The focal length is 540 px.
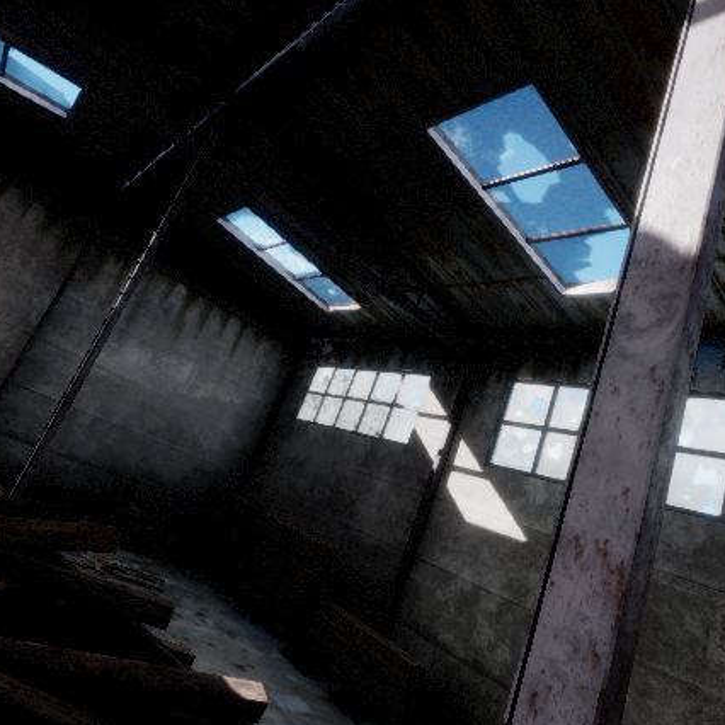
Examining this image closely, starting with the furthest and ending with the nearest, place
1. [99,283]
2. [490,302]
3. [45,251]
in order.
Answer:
[99,283] → [45,251] → [490,302]

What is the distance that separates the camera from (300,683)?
9.57 m

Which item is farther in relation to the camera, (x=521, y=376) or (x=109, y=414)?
(x=109, y=414)

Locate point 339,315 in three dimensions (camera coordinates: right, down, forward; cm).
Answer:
(-74, -148, 1676)

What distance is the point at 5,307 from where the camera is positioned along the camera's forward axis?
14.1m

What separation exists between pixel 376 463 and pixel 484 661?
532 centimetres

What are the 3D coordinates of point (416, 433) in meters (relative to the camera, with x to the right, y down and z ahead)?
(1.33, 1.74, 14.02)

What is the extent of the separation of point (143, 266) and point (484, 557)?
8.41 metres

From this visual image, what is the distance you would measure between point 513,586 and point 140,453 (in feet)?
37.2

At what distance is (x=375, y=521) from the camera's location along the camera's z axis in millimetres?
13702

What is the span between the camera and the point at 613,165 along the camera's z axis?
740cm

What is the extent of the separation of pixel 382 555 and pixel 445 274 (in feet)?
21.8

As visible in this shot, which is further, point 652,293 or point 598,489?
point 652,293

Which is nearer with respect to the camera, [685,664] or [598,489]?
[598,489]

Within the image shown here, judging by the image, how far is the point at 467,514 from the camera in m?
11.9

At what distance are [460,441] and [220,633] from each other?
6367 mm

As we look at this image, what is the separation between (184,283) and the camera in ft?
55.5

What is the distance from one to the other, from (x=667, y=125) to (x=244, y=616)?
12345 millimetres

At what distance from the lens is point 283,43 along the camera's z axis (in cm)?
782

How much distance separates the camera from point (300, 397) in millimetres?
18656

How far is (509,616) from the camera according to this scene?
1035 cm

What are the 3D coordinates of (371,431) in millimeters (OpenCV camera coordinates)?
(724, 5894, 48305)

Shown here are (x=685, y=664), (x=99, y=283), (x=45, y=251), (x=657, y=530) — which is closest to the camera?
(x=657, y=530)
